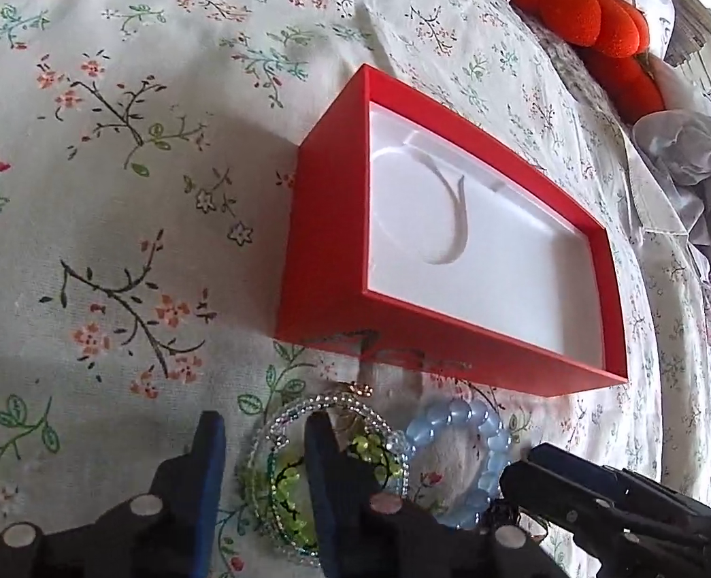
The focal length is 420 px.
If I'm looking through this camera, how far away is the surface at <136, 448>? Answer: 106 mm
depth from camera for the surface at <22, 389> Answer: 88 mm
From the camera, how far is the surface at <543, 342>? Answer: 176 mm
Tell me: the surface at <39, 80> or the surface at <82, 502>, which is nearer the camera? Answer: the surface at <82, 502>
